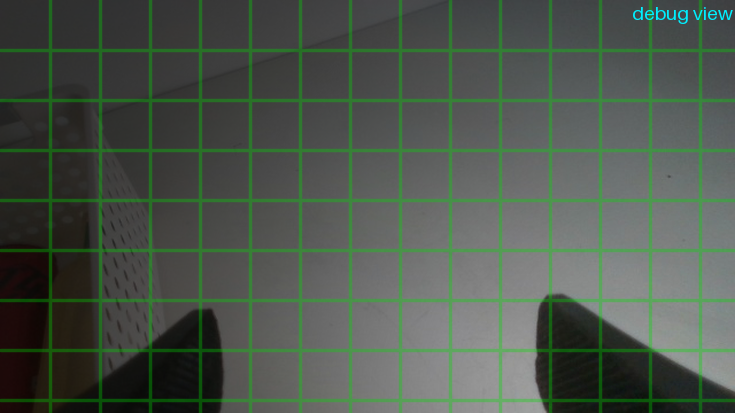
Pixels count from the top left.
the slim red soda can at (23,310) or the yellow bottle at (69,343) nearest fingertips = The yellow bottle.
